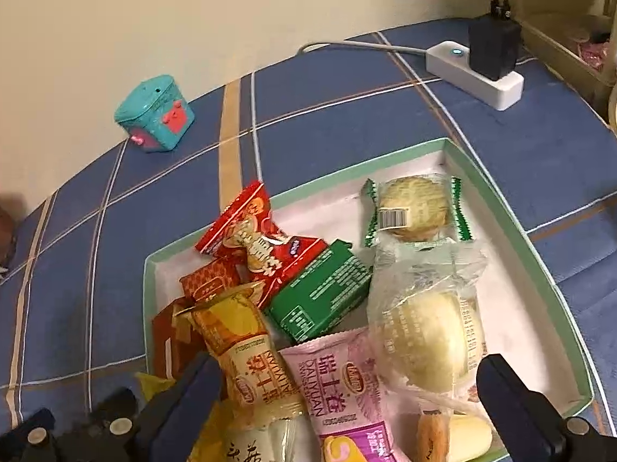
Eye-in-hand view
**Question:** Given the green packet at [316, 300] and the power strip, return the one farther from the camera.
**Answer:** The power strip

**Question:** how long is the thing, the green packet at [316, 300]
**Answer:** 6.9 cm

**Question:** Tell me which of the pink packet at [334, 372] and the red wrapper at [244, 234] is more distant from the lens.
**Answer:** The red wrapper

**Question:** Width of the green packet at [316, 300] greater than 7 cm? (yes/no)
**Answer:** No

